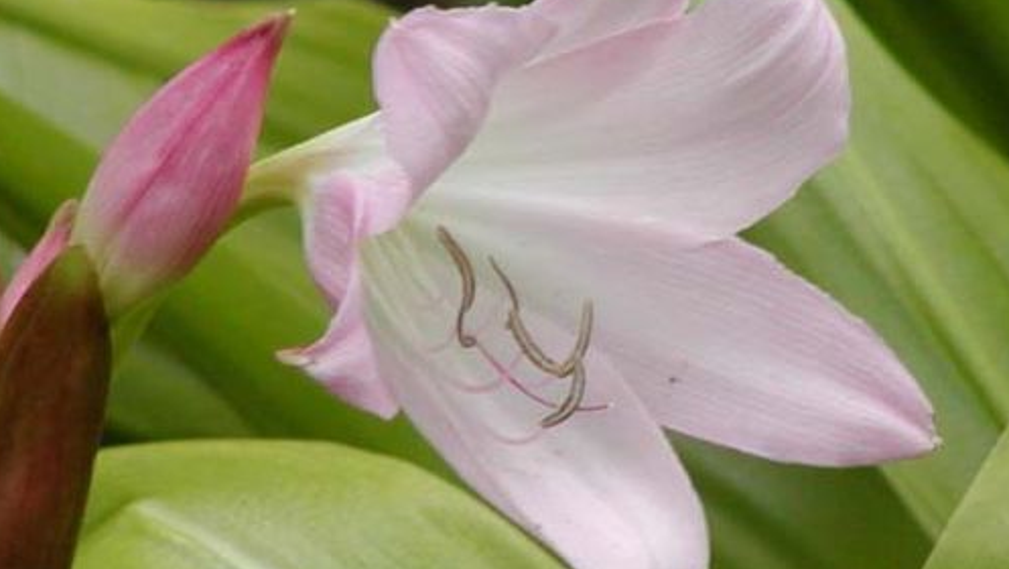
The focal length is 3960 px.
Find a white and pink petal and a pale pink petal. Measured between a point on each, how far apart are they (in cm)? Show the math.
White and pink petal: pixel (677, 114), depth ≈ 53.4 cm
Pale pink petal: pixel (719, 338), depth ≈ 54.3 cm
Difference across the image ≈ 3.1 cm
Depth difference = 54.3 - 53.4 = 0.9 cm
Straight-line distance = √(difference across the image² + depth difference²) = √(3.1² + 0.9²) = 3.2 cm
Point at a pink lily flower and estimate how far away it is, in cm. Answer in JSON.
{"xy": [599, 244], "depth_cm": 54.4}
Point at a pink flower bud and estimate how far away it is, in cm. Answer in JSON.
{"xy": [177, 169], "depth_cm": 52.2}
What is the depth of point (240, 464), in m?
0.656
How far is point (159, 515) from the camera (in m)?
0.643
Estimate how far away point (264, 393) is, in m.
0.730
